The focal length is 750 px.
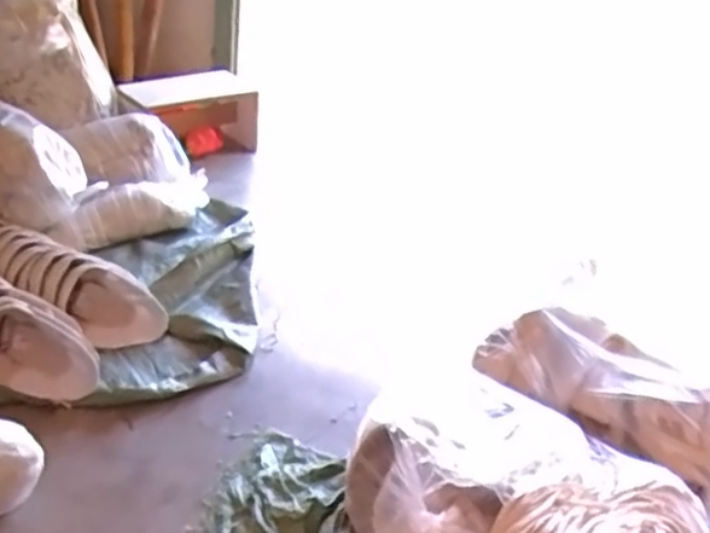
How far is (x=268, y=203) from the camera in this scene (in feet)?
6.886

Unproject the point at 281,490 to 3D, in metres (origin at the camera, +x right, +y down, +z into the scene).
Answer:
(-0.115, 0.346, 1.161)

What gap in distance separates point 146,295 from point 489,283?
44.49 inches

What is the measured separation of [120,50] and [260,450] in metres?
1.484

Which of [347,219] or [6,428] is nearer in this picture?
[6,428]

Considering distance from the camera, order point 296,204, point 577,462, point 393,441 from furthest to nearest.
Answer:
point 296,204
point 577,462
point 393,441

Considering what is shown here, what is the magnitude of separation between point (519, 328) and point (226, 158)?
1101 millimetres

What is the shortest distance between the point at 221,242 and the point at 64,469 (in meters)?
0.636

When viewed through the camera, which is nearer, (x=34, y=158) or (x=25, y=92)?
(x=34, y=158)

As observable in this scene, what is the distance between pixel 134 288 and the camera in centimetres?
146.1

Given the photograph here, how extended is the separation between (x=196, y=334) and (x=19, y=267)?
362 mm

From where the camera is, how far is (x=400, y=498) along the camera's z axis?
106.4 centimetres

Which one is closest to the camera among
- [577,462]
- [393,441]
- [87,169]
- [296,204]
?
[393,441]

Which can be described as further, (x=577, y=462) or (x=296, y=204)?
(x=296, y=204)

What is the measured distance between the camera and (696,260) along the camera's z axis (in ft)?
6.429

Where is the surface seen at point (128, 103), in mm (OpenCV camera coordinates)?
(-607, -437, 1958)

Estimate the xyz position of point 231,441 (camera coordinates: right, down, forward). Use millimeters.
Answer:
(-214, 301, 1281)

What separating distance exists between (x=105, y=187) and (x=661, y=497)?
1204 millimetres

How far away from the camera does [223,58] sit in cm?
249.3

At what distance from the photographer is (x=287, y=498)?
3.760ft

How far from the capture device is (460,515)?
1.046 m

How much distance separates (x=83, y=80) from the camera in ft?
5.738

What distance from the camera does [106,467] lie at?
47.45 inches
